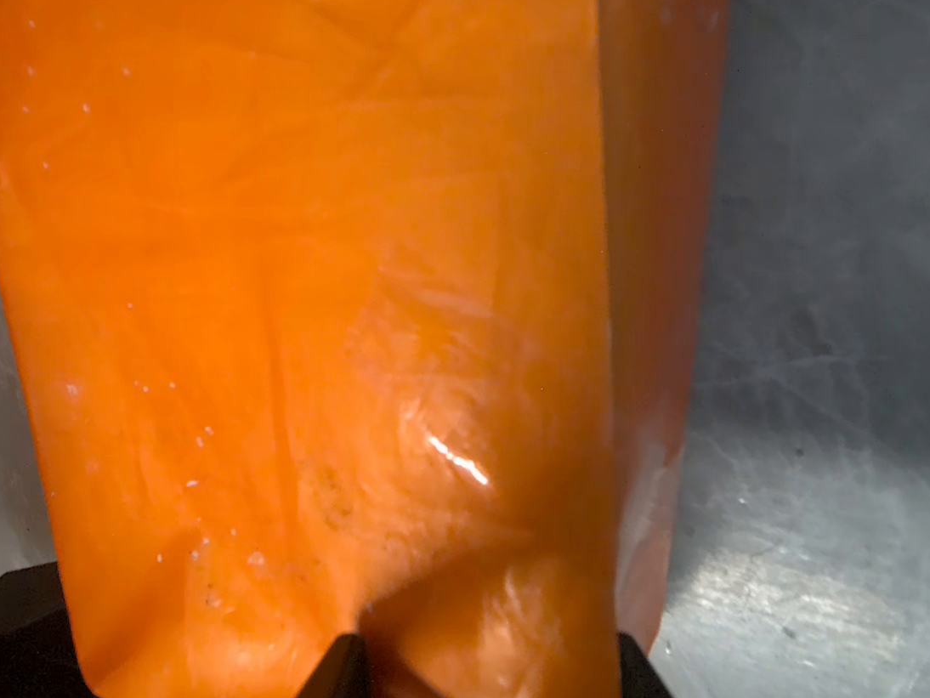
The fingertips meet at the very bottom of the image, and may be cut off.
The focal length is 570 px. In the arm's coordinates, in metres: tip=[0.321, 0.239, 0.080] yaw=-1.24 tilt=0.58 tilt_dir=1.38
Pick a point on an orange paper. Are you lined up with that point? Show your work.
Orange paper: pixel (338, 81)
Going straight down, the gripper lands at: (476, 661)
Gap right in the image ≈ -0.011 m
Gap up in the image ≈ 0.083 m
Image right, in the arm's axes = (cos(yaw), sin(yaw)) = (cos(-1.24), sin(-1.24)) = (0.325, -0.946)
Image up, in the arm's axes = (-sin(yaw), cos(yaw)) = (0.946, 0.325)
Move = gap right × image right + gap up × image up = -0.011 × (0.325, -0.946) + 0.083 × (0.946, 0.325) = (0.075, 0.037) m
New position = tip + move = (0.321, 0.239) + (0.075, 0.037) = (0.396, 0.276) m
Distance to move = √(0.075² + 0.037²) = 0.084 m
Lined up (within 0.02 m)? 0.084 ≥ 0.02, so no
